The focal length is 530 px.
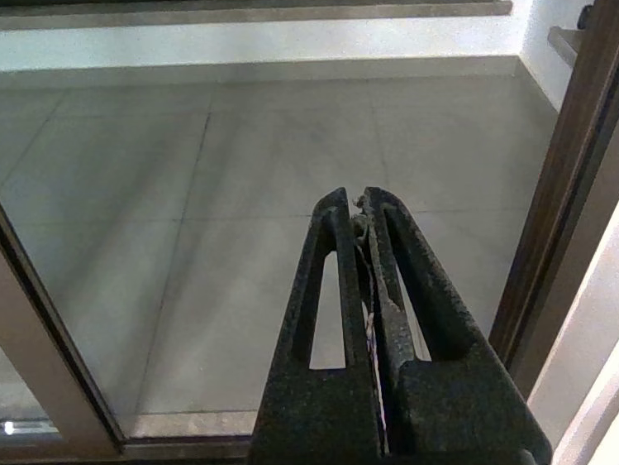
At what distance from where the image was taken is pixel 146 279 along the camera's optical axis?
1348 millimetres

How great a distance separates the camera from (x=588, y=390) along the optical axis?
60.7 cm

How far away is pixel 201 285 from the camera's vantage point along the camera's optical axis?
1320mm

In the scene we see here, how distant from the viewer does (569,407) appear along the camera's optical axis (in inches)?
26.27

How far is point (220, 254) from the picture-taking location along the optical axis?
1393 millimetres

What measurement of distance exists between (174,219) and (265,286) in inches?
14.50

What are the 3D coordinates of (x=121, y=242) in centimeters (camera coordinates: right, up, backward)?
(-51.3, -2.6, -144.9)

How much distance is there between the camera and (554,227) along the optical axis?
0.598m

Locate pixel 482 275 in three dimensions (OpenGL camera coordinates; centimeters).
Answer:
(44.5, -11.2, -136.3)

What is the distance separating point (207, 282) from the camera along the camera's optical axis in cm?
132.9

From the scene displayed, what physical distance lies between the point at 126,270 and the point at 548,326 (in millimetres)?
1055

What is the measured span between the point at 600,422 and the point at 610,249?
226mm

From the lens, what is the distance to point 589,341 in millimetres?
590

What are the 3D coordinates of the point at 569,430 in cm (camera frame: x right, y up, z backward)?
(33.3, -25.4, -67.6)

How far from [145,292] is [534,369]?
92.6 centimetres

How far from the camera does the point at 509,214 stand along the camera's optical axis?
1509 millimetres
